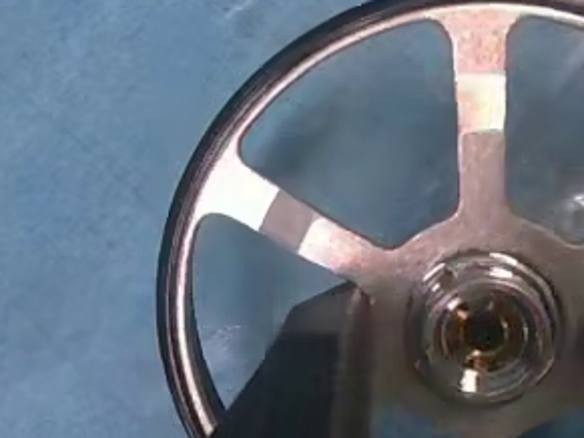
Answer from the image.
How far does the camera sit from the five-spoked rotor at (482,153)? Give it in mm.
about 106 mm
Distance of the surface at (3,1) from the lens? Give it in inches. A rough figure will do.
about 6 in
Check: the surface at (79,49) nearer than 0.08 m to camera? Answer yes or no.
no
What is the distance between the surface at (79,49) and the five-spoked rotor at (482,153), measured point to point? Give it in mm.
about 86 mm
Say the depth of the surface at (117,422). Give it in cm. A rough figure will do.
about 14 cm
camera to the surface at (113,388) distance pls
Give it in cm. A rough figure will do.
about 14 cm
